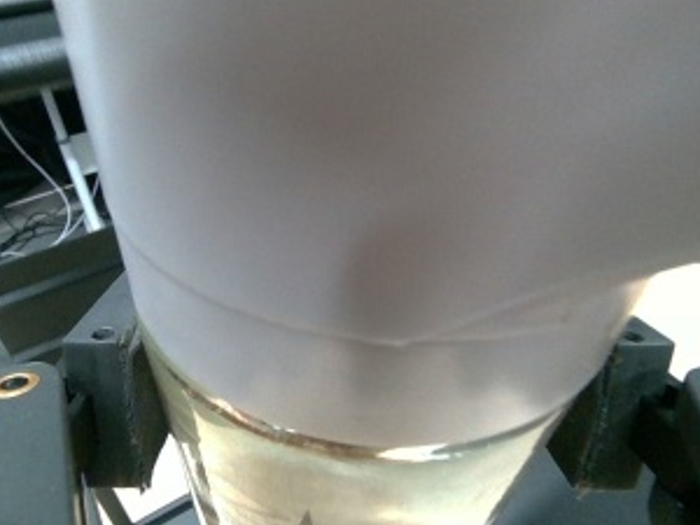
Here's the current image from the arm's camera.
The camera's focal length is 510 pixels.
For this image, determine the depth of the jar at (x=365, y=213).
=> 4.6cm.
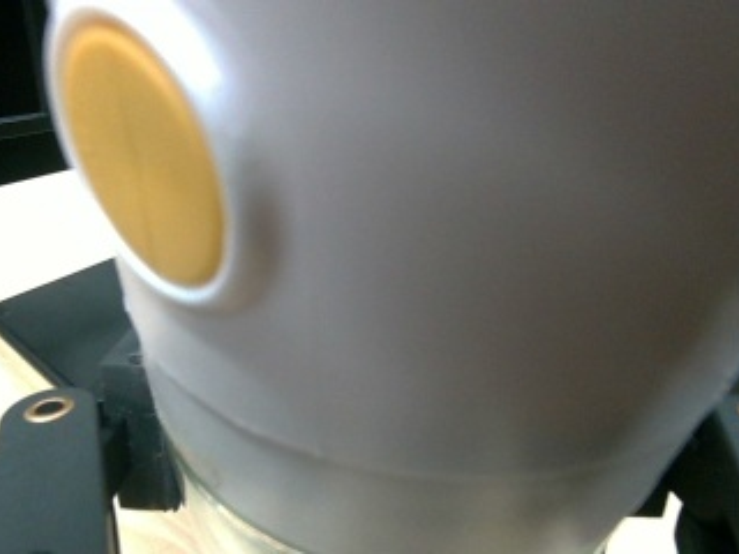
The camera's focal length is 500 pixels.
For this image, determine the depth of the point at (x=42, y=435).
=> 6.2cm.
